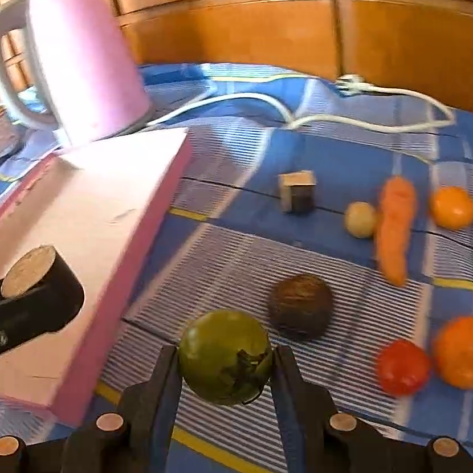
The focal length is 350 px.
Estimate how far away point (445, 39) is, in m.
0.32
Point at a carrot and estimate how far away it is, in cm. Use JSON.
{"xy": [395, 229], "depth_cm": 22.4}
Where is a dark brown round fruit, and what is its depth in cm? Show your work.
Position in the image: (301, 306)
Edges: (267, 303), (333, 310)
Apparent span = √((333 - 267)² + (310 - 303)²) = 66 px
Actual span ≈ 3.7 cm
Distance = focal length × actual span / apparent span = 350 × 3.7 / 66 = 19.6 cm
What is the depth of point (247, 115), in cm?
40.4
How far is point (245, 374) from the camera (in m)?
0.10
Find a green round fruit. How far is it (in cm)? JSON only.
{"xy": [224, 355], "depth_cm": 10.4}
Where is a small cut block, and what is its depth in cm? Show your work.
Position in the image: (297, 190)
Edges: (297, 171), (297, 214)
Apparent span = 214 - 171 = 43 px
Actual span ≈ 3.4 cm
Distance = focal length × actual span / apparent span = 350 × 3.4 / 43 = 27.7 cm
